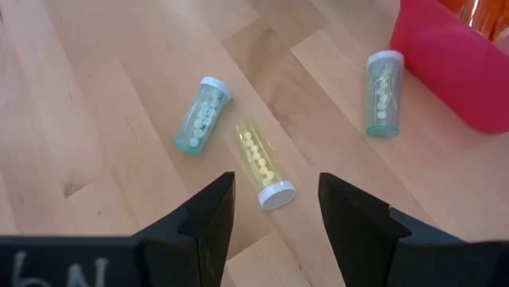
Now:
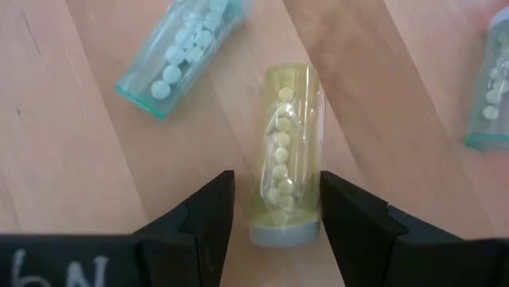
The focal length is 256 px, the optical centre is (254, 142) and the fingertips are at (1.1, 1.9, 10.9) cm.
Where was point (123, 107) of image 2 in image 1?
[179, 155]
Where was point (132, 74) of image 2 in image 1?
[180, 137]
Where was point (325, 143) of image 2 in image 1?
[286, 152]
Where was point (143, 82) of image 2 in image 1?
[185, 140]
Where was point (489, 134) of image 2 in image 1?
[379, 126]
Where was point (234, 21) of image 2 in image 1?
[224, 100]
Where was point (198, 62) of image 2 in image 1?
[209, 124]
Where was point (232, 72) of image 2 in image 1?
[229, 125]
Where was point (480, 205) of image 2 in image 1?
[391, 170]
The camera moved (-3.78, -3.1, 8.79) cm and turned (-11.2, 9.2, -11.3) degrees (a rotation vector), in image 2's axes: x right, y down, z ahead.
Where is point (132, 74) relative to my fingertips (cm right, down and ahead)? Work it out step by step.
In image 1: (180, 137)
Lens distortion: small, but there's too little parallax to triangulate reliably
Depth ≈ 9.5 cm
Right of the camera = (x - centre x) · depth / focal length = (132 - 254) · 9.5 / 256 = -4.5 cm
Down from the camera = (y - centre y) · depth / focal length = (74 - 142) · 9.5 / 256 = -2.5 cm
Offset = (right, down, depth) - fingertips = (-4.5, -2.5, 9.5) - (1.1, 1.9, 10.9) = (-5.6, -4.4, -1.4) cm
Would the fingertips close on that exact spot? no
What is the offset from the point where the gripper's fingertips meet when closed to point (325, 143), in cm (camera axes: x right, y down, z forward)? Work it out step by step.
In image 1: (286, 152)
Lens distortion: small
Without the rotation = (286, 152) rotated by (11.2, -9.2, 11.3) degrees = (247, 104)
Parallax in x = 247 - 325 = -78 px
Pixels from centre = 247 - 254 = -7 px
Depth = (focal length · move right - pixels from centre · move ahead) / parallax = (256 · (-3.78) - (-7) · 8.79) / (-78) = (-967.68 - (-61.53)) / (-78) = -906.15 / (-78) = 11.6 cm
Right of the camera = (x - centre x) · depth / focal length = (325 - 254) · 11.6 / 256 = 3.2 cm
Down from the camera = (y - centre y) · depth / focal length = (143 - 142) · 11.6 / 256 = 0.0 cm
Offset = (right, down, depth) - fingertips = (3.2, 0.0, 11.6) - (1.1, 1.9, 10.9) = (2.1, -1.9, 0.7) cm
Would the fingertips close on that exact spot? maybe
